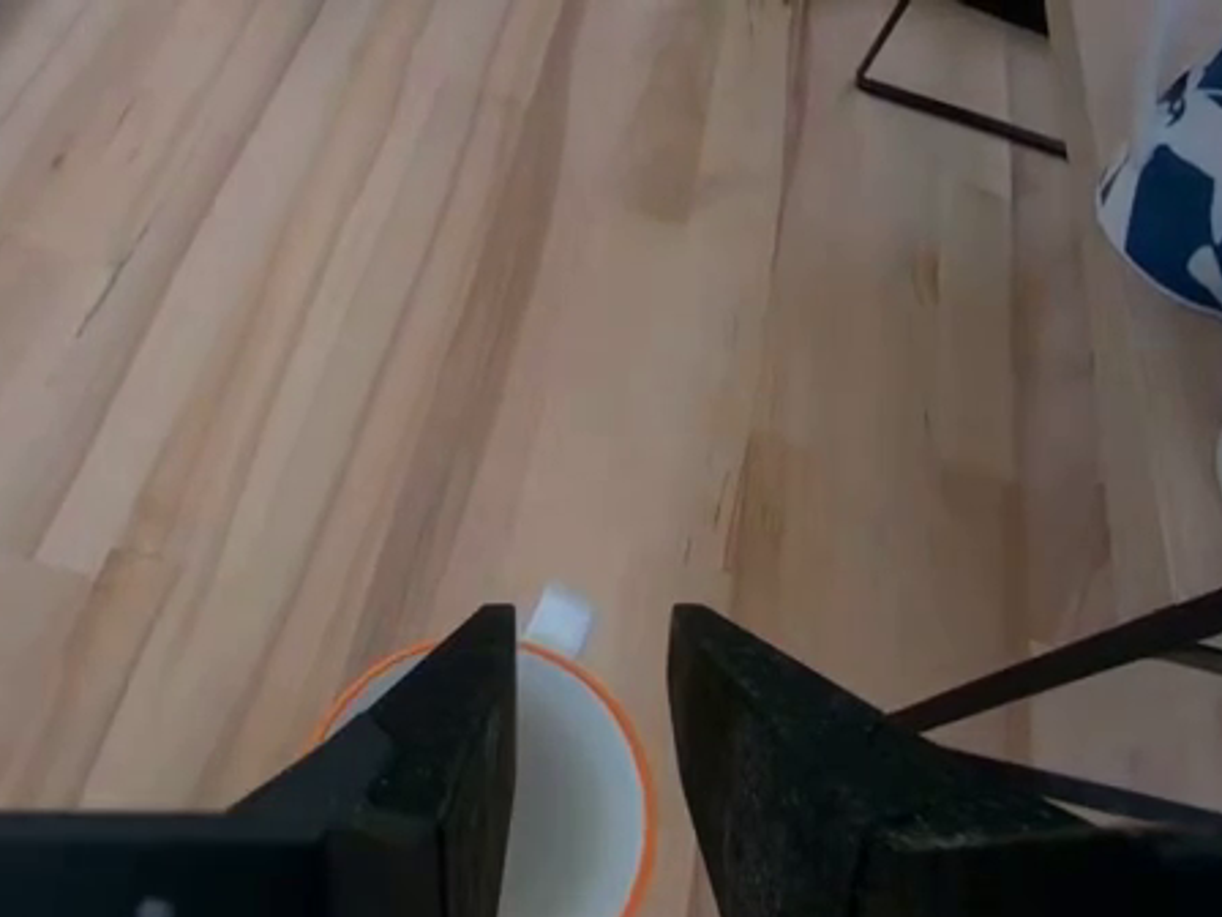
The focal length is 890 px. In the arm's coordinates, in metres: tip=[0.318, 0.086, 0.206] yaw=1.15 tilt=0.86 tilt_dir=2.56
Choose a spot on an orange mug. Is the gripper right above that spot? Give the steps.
Orange mug: at (563, 803)
Where the gripper would land: (441, 863)
Gap right in the image ~ 0.020 m
Gap up in the image ~ 0.004 m
Image right, in the arm's axes = (cos(yaw), sin(yaw)) = (cos(1.15), sin(1.15)) = (0.408, 0.913)
Image up, in the arm's axes = (-sin(yaw), cos(yaw)) = (-0.913, 0.408)
Move = gap right * image right + gap up * image up = 0.020 * (0.408, 0.913) + 0.004 * (-0.913, 0.408) = (0.005, 0.020) m
New position = tip + move = (0.318, 0.086) + (0.005, 0.020) = (0.323, 0.106) m
Distance to move = sqrt(0.005**2 + 0.020**2) = 0.021 m
Lined up (within 0.02 m)? 0.021 >= 0.02, so no
